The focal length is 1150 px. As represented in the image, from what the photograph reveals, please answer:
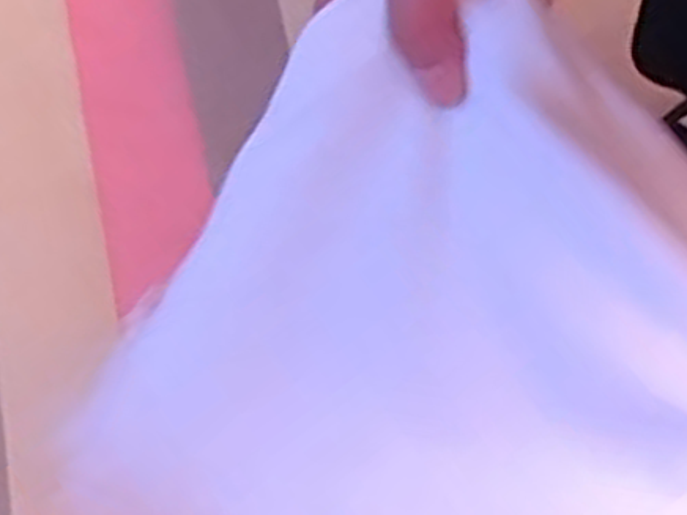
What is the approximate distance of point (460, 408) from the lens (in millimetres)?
425

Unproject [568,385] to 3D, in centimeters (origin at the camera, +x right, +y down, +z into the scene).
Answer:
(7.7, 4.3, 40.4)

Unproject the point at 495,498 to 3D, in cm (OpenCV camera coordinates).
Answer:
(5.4, 8.6, 42.6)

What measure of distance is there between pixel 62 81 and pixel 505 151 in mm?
487

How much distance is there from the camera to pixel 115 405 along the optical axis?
0.540m

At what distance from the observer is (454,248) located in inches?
16.16

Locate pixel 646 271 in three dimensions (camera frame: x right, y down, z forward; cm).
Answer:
(9.8, 0.4, 38.1)

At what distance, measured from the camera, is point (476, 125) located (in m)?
0.393

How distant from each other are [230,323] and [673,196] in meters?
0.185

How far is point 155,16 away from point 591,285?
515mm

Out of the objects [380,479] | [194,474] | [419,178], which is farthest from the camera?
[194,474]

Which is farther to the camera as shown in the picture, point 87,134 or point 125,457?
point 87,134

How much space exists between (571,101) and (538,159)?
0.022m

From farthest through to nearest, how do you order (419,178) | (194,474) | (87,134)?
(87,134) → (194,474) → (419,178)

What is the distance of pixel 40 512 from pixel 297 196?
1.068 ft

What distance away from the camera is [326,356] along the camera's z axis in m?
0.447

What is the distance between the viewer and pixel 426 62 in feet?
1.273

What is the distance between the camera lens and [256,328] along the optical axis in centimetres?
46.1

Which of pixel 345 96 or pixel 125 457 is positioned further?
pixel 125 457

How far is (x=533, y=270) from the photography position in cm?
40.2

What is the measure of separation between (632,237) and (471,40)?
8.4cm

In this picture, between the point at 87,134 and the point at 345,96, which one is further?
the point at 87,134

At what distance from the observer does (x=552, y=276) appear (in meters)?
0.400
